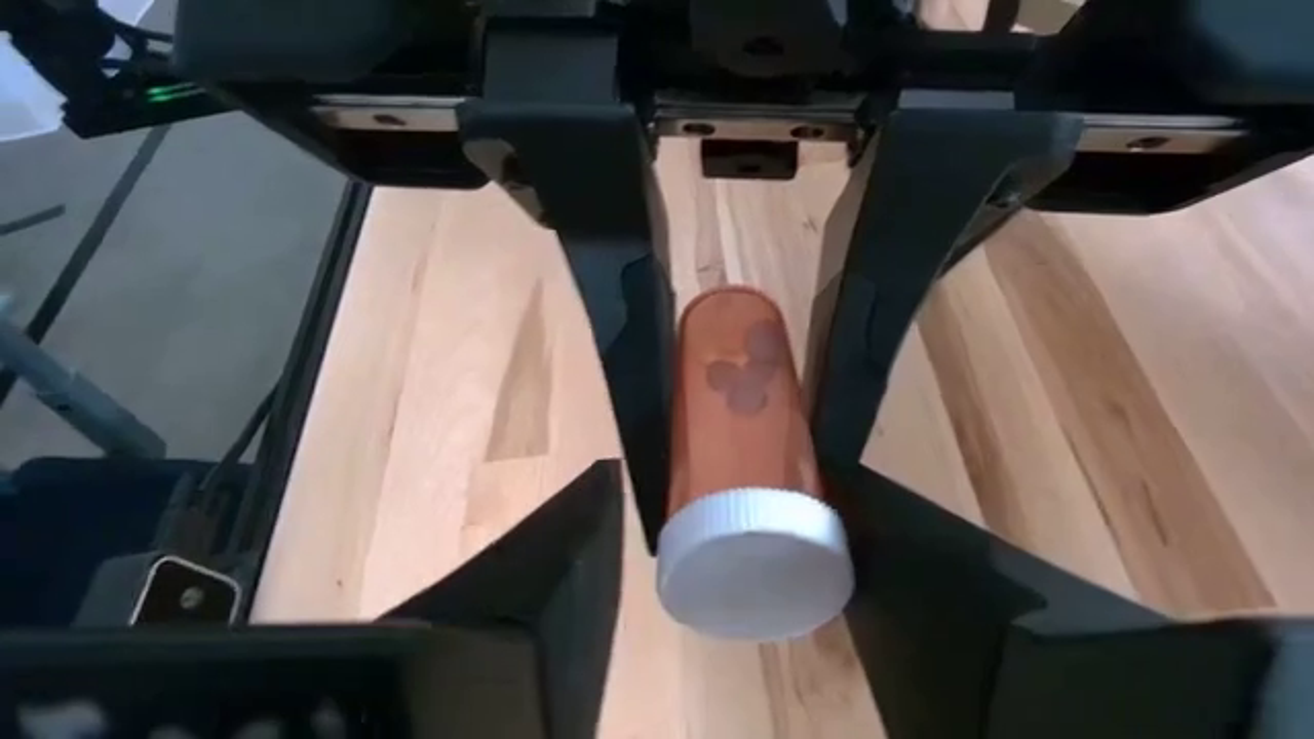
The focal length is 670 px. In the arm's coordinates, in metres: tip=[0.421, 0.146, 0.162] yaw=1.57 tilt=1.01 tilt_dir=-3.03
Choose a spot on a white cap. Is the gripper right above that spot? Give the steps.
White cap: at (754, 565)
Spot straight below the gripper: (735, 484)
Offset right in the image ≈ 0.003 m
Offset up in the image ≈ -0.018 m
Image right, in the arm's axes = (cos(yaw), sin(yaw)) = (cos(1.57), sin(1.57)) = (0.001, 1.000)
Image up, in the arm's axes = (-sin(yaw), cos(yaw)) = (-1.000, 0.001)
Move = offset right × image right + offset up × image up = 0.003 × (0.001, 1.000) + (-0.018) × (-1.000, 0.001) = (0.018, 0.003) m
Goal = tip + move = (0.421, 0.146) + (0.018, 0.003) = (0.439, 0.149) m
Distance to move = √(0.018² + 0.003²) = 0.018 m
Lined up (within 0.02 m)? 0.018 < 0.02, so yes
